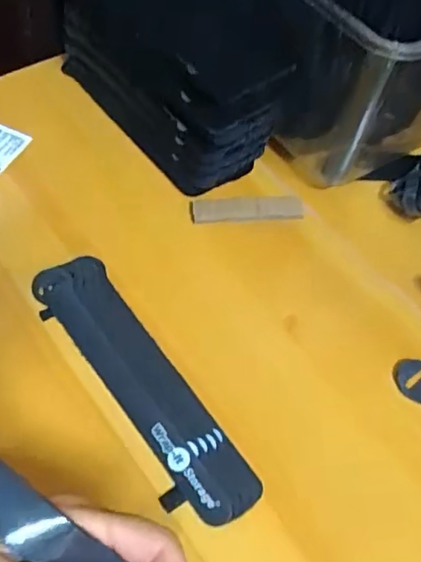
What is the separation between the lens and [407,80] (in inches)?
21.81

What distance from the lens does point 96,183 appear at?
17.48 inches

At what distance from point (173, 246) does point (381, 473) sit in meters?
0.216

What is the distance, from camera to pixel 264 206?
43.6 centimetres

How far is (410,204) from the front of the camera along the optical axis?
18.32 inches

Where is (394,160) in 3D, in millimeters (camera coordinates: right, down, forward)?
(154, -100, 483)

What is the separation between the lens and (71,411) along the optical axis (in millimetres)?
330

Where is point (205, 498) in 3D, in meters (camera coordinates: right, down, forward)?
(-0.003, 0.123, 0.305)

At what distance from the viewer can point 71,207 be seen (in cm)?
42.8

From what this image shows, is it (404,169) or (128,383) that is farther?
(404,169)

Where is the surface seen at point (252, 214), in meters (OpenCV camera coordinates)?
(0.032, -0.051, 0.435)

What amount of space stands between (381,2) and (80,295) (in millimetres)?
308

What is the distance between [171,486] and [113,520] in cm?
10.1

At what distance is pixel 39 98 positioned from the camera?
19.71 inches

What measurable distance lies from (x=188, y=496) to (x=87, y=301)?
0.484 ft

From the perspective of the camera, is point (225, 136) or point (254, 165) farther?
point (254, 165)

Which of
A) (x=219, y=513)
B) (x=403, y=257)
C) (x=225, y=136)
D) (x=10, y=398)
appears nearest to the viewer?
(x=219, y=513)

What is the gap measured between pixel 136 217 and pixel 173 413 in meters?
0.165

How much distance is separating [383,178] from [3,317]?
32.4 centimetres

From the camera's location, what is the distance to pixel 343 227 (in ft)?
1.467

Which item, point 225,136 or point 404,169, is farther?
point 404,169

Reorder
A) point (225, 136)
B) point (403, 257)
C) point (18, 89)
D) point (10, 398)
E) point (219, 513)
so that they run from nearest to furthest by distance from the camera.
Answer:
point (219, 513)
point (10, 398)
point (225, 136)
point (403, 257)
point (18, 89)

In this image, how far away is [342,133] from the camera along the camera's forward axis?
464 millimetres
